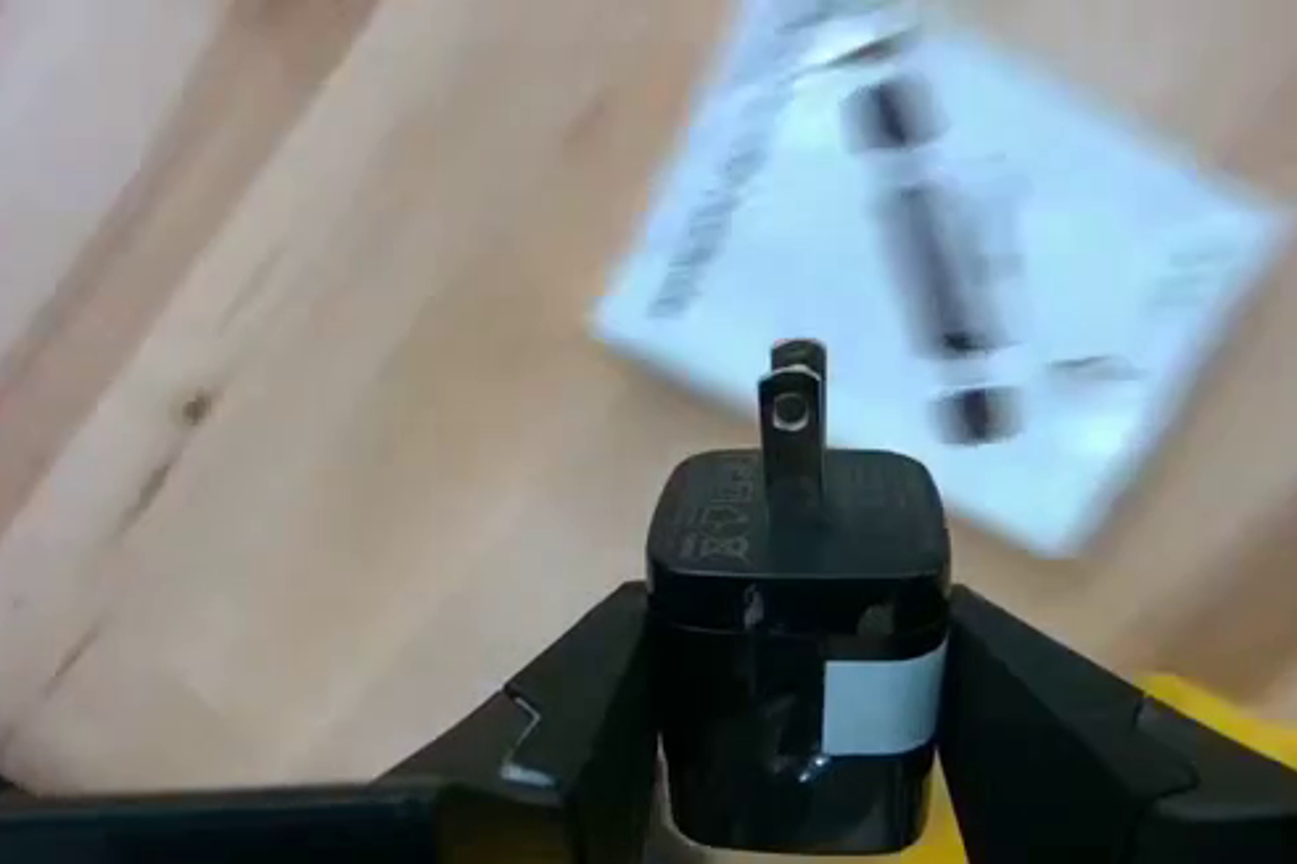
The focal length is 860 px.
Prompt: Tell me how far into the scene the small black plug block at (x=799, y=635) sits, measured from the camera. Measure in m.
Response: 0.087 metres

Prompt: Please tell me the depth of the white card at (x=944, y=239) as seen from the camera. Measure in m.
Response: 0.173 metres

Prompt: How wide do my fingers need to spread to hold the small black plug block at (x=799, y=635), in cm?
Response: 3.1 centimetres

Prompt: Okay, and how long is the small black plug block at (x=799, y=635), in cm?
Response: 5.8 centimetres

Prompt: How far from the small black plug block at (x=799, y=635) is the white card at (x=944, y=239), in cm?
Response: 11.3 centimetres

